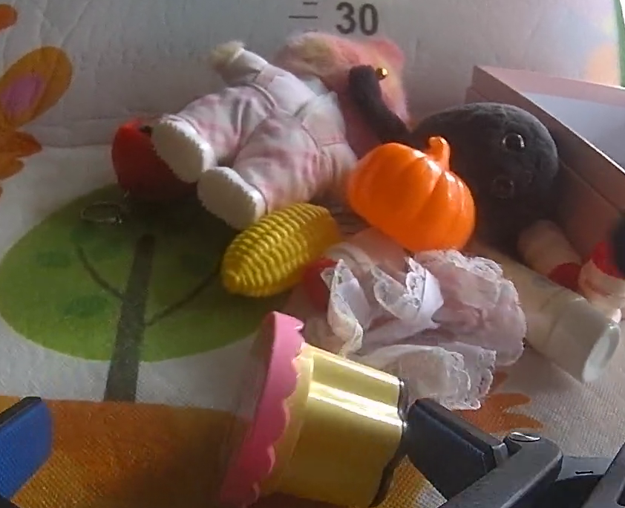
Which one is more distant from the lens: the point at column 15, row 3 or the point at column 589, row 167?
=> The point at column 15, row 3
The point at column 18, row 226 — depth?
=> 26.4 cm
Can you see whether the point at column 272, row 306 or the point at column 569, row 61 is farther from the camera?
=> The point at column 569, row 61
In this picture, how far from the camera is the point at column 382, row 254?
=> 22.2 cm
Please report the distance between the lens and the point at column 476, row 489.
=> 8.1 cm
